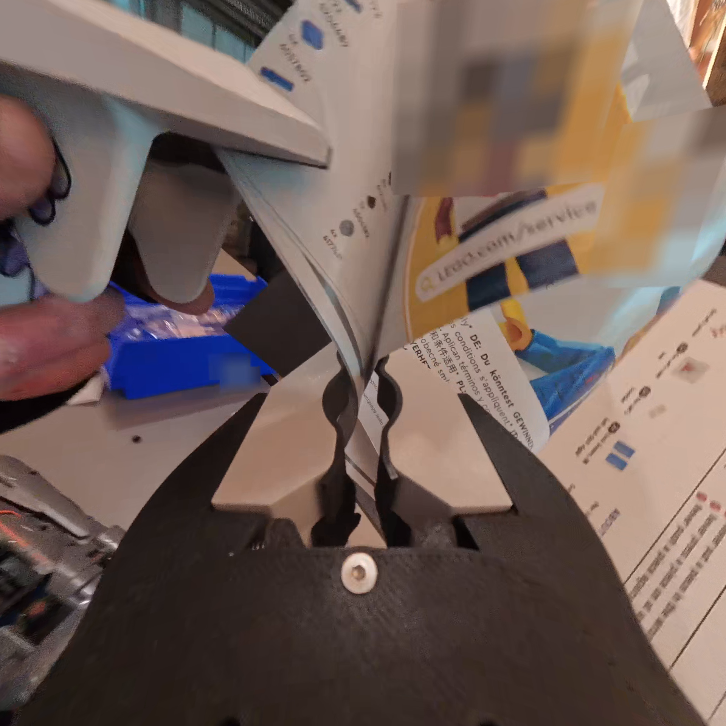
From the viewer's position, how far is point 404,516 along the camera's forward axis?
0.075 m

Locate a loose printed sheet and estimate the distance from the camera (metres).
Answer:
(648,452), 0.179 metres

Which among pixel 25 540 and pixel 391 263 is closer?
pixel 391 263

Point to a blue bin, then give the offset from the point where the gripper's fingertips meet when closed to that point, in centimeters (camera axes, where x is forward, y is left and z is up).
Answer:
(176, 353), offset (25.2, 24.8, -0.3)

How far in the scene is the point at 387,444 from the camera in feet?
0.254

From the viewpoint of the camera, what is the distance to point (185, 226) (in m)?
0.103

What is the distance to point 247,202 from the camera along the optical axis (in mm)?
76

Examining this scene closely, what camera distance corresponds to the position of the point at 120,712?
0.037 metres

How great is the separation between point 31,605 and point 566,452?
34.7 cm

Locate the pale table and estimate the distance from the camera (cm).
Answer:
(117, 428), 37.3 cm

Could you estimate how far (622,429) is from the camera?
0.190 metres

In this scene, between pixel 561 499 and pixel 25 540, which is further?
pixel 25 540

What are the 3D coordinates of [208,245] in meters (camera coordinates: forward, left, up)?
(0.105, 0.053, 0.040)

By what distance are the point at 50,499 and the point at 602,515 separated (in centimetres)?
39.0

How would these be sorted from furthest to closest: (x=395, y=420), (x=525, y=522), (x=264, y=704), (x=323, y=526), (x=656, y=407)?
(x=323, y=526)
(x=656, y=407)
(x=395, y=420)
(x=525, y=522)
(x=264, y=704)

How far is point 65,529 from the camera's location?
0.761 ft

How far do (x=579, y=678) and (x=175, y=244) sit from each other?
140 millimetres

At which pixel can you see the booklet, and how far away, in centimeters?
(491,251), 7.5 centimeters

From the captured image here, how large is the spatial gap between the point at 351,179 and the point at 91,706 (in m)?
0.105

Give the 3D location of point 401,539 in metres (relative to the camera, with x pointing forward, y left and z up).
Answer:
(0.186, -0.023, -0.108)

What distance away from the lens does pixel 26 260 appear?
0.096 metres
